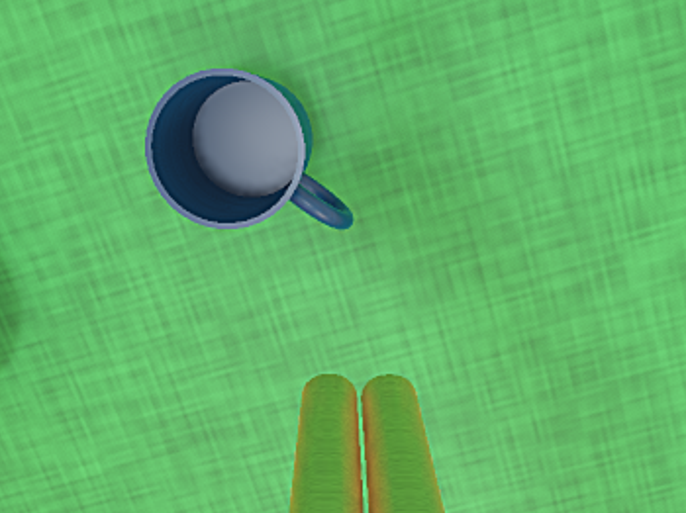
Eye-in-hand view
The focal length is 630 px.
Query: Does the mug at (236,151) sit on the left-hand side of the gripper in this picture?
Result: Yep.
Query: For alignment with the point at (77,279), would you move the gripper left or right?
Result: Left.
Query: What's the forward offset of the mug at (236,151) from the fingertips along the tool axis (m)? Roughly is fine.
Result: Approx. 0.24m.
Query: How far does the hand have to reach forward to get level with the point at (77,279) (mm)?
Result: Approx. 245mm.
